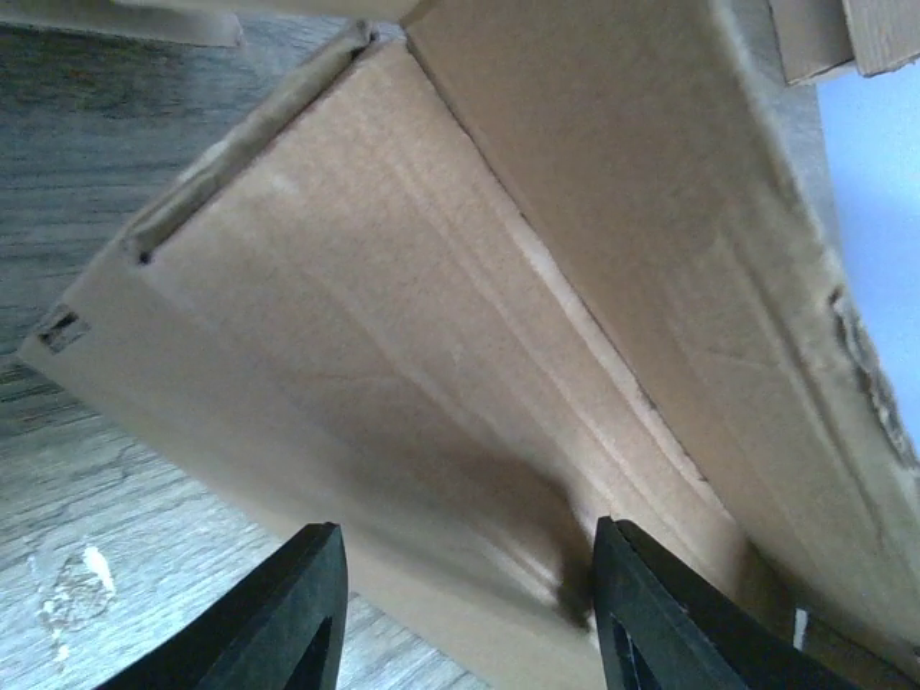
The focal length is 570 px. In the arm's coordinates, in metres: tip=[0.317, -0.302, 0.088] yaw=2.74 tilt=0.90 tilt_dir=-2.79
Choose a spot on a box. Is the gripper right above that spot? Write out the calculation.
Box: at (371, 334)
Going straight down, the gripper lands at: (469, 555)
Gap right in the picture ~ -0.025 m
Gap up in the picture ~ 0.034 m
Picture right, in the arm's axes = (cos(yaw), sin(yaw)) = (cos(2.74), sin(2.74)) = (-0.920, 0.391)
Picture up, in the arm's axes = (-sin(yaw), cos(yaw)) = (-0.391, -0.920)
Move = gap right * picture right + gap up * picture up = -0.025 * (-0.920, 0.391) + 0.034 * (-0.391, -0.920) = (0.010, -0.041) m
New position = tip + move = (0.317, -0.302) + (0.010, -0.041) = (0.327, -0.343) m
Distance to move = sqrt(0.010**2 + (-0.041)**2) = 0.042 m
Lined up (within 0.02 m)? 0.042 >= 0.02, so no
